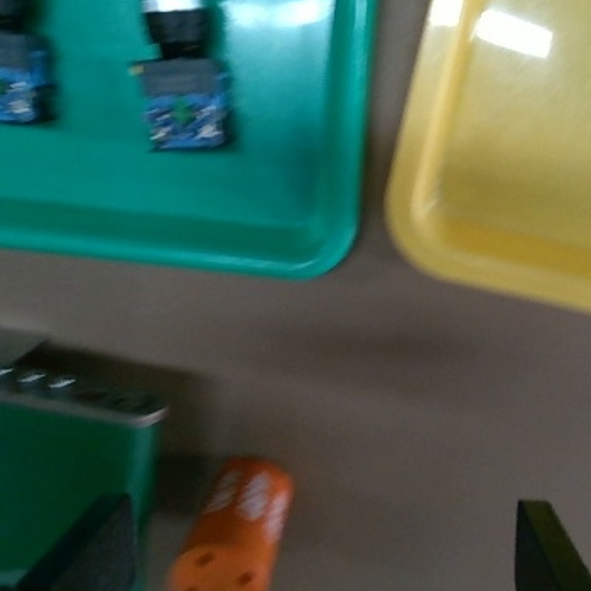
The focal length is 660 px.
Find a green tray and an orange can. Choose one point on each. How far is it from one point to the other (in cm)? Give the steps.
Green tray: pixel (265, 206), depth: about 33.1 cm
Orange can: pixel (222, 571), depth: about 30.5 cm
Offset in the image plane: about 17.5 cm
Depth offset = 33.1 - 30.5 = 2.6 cm
Distance = sqrt(offset in the image plane^2 + depth offset^2) = sqrt(17.5^2 + 2.6^2) = 17.7 cm
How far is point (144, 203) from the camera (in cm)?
33.2
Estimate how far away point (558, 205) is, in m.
0.326
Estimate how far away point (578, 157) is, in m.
0.319
